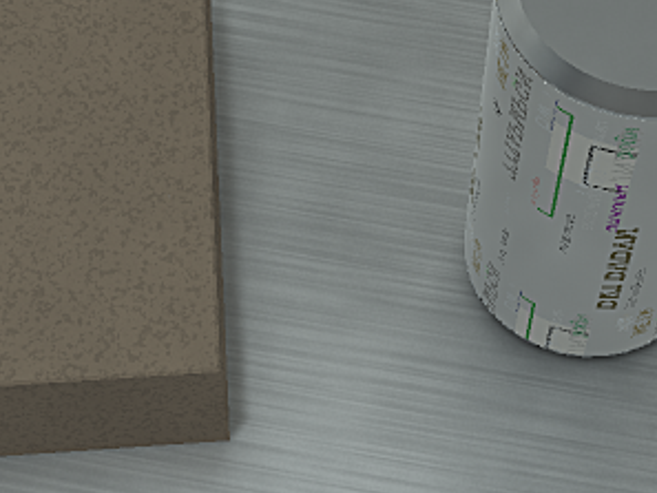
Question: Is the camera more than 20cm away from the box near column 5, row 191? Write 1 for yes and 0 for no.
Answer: 1

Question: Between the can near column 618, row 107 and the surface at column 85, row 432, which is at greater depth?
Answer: The surface at column 85, row 432

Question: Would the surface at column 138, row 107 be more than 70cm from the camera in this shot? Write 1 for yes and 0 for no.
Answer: 0

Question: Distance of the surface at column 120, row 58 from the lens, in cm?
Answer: 47cm

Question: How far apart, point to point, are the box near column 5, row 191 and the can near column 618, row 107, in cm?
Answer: 16cm

